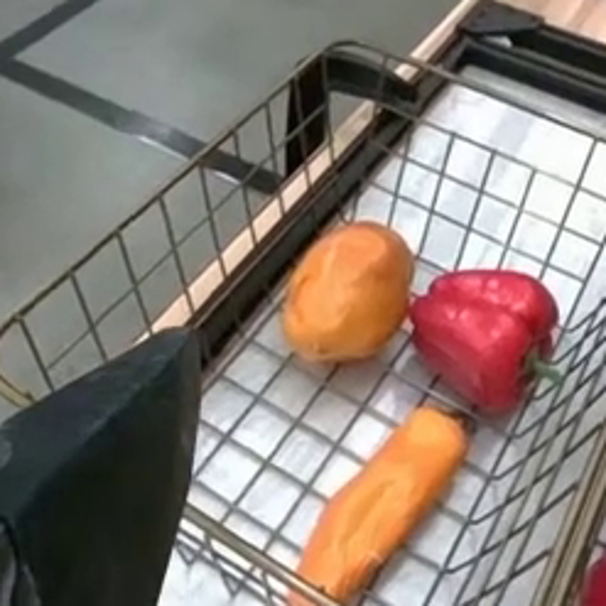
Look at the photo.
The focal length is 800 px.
width of the red pepper at x=484, y=317 - 0.07 m
closer one (the carrot at x=374, y=511, the red pepper at x=484, y=317) - the carrot
